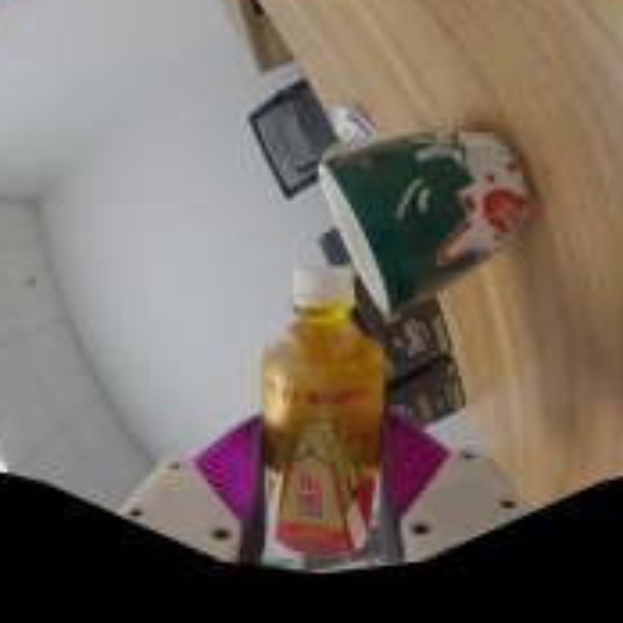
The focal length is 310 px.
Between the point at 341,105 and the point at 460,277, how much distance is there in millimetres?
339

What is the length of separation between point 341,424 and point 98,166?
6.728 feet

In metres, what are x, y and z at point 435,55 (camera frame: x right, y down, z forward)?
(0.071, -0.148, 0.124)

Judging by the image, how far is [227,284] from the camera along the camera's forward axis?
1538 millimetres

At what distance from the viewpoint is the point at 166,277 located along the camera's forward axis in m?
1.53

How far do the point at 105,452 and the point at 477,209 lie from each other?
215.4 centimetres

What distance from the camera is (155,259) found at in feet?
4.97

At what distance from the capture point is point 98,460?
4.533ft

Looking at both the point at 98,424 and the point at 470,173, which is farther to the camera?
the point at 98,424

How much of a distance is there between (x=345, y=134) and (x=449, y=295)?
24.8cm

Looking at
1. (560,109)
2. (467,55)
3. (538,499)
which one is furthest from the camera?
(538,499)

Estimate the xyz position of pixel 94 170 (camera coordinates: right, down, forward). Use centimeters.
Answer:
(-134.2, -82.5, 140.9)

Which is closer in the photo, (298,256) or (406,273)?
(406,273)

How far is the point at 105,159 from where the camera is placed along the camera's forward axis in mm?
1396

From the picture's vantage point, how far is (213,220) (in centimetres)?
147.4

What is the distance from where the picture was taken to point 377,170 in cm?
11.3

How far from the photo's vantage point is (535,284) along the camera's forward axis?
0.15 meters

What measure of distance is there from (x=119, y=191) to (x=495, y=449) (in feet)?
6.37

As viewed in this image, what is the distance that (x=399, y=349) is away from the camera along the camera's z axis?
38.1 centimetres

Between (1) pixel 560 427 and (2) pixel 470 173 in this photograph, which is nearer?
(2) pixel 470 173

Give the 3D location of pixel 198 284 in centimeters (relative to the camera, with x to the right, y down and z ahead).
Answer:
(-58.3, -13.2, 154.0)

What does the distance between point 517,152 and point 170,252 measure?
5.404 feet

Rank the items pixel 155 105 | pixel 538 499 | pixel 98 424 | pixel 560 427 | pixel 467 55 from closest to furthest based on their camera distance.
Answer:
pixel 467 55, pixel 560 427, pixel 538 499, pixel 155 105, pixel 98 424
